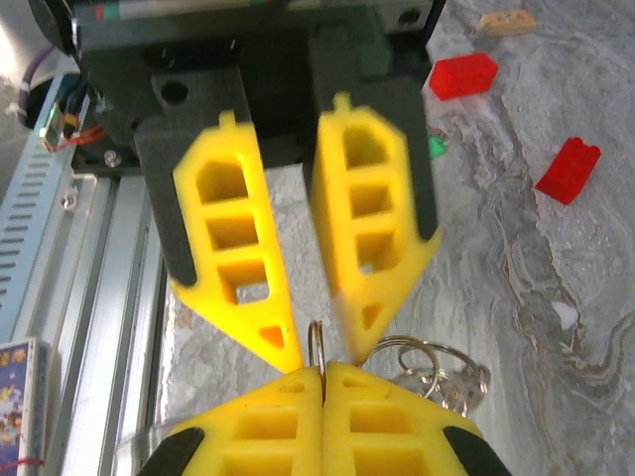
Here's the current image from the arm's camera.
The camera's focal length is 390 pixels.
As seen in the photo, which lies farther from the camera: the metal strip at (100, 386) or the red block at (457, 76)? The red block
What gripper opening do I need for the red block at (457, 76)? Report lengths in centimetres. Approx. 3.9 centimetres
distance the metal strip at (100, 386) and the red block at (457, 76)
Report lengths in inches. Approx. 15.9 inches
